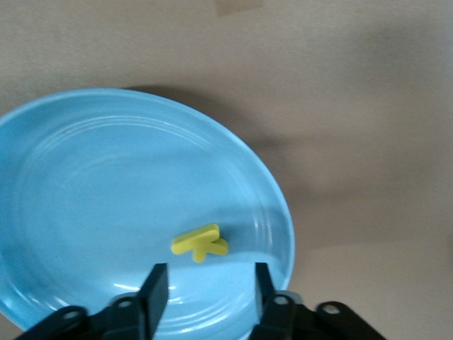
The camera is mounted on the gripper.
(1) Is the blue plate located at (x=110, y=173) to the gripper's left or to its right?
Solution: I'd say left.
